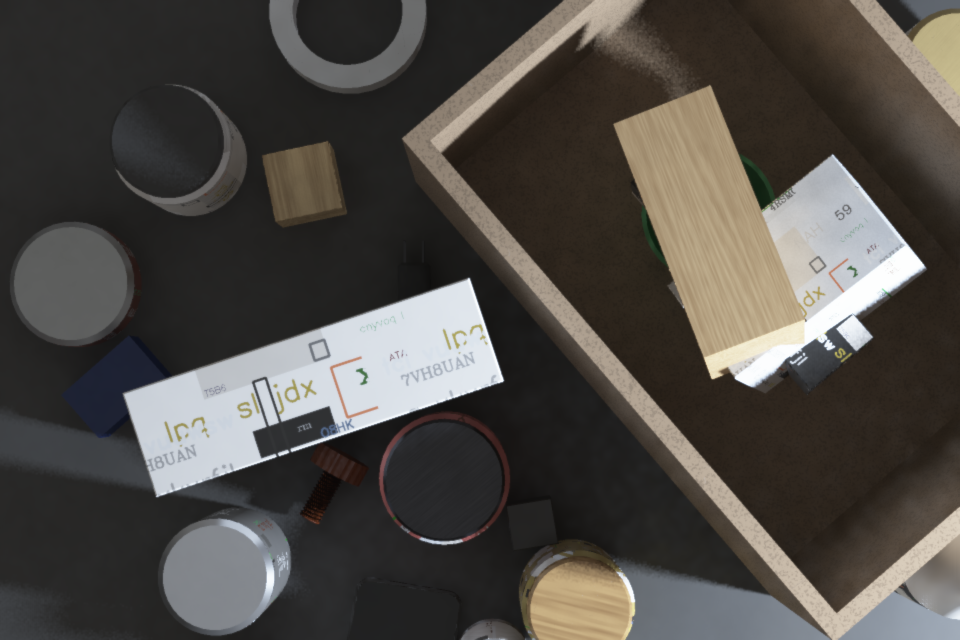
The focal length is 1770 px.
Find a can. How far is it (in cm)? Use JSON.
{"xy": [75, 284], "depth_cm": 120.4}
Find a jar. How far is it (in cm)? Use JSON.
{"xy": [575, 594], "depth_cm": 112.6}
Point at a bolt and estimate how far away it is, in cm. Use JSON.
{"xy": [331, 478], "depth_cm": 121.0}
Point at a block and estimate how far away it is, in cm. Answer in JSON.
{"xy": [110, 383], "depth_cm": 120.3}
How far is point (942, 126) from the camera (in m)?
1.047
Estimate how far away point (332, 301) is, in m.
1.239
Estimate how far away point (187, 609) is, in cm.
112.2
